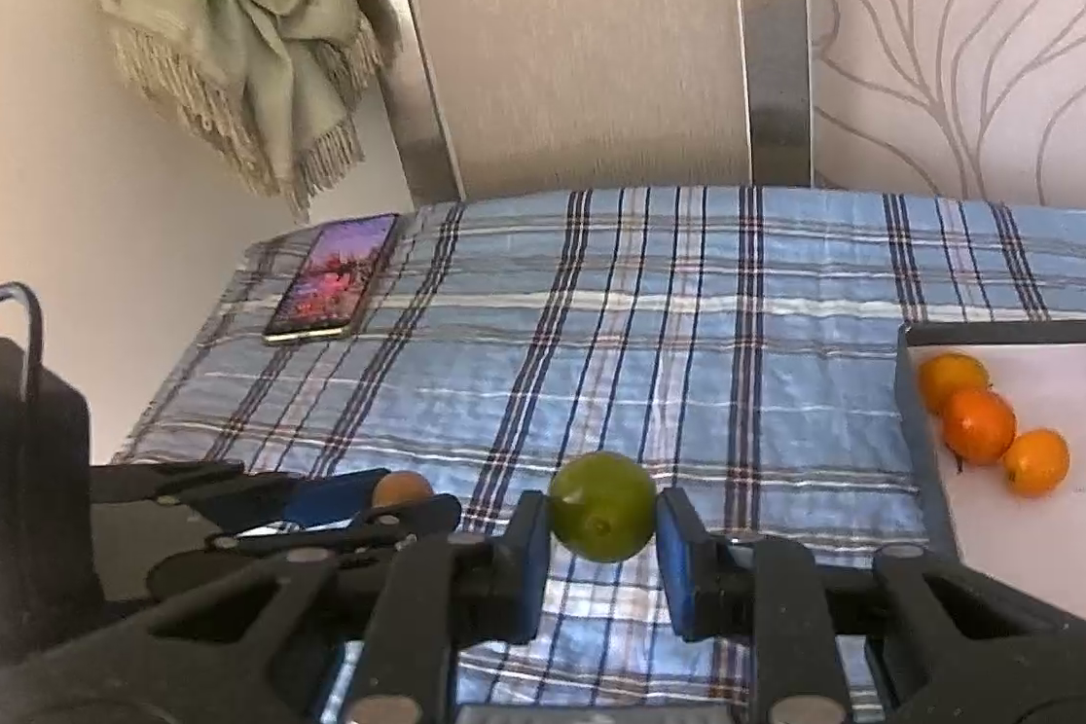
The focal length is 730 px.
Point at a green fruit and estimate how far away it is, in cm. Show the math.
Location: (598, 494)
Opposite edges: (602, 451), (602, 562)
Size in the image = 562 − 451 = 111 px
Actual size ≈ 2.2 cm
Distance = focal length × actual size ÷ size in the image = 730 × 2.2 ÷ 111 = 14.5 cm
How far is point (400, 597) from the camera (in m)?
0.077
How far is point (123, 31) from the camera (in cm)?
43.6
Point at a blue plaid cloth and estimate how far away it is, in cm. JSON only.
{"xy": [707, 336], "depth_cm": 43.6}
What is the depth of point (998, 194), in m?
0.617
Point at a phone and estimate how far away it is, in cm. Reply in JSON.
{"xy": [323, 301], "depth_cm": 51.9}
